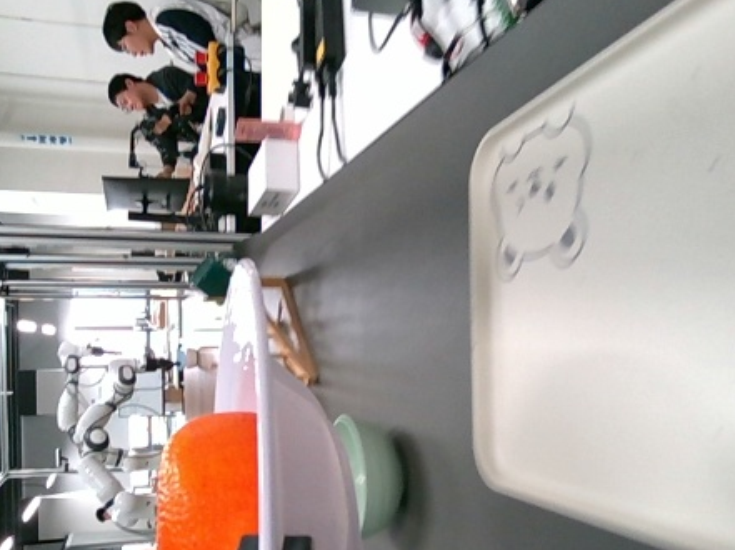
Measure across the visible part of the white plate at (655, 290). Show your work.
Actual size ≈ 27.1 cm
Opposite edges: (652, 20), (652, 542)
Size in pixels = 542 - 20 = 522 px
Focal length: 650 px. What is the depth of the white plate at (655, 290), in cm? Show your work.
Depth = focal length * actual size / size in pixels = 650 * 27.1 / 522 = 33.7 cm
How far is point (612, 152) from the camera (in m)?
0.372
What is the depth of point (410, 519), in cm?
66.1
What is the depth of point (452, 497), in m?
0.569
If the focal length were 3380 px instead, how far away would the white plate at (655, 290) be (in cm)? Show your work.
Depth = focal length * actual size / size in pixels = 3380 * 27.1 / 522 = 175.5 cm
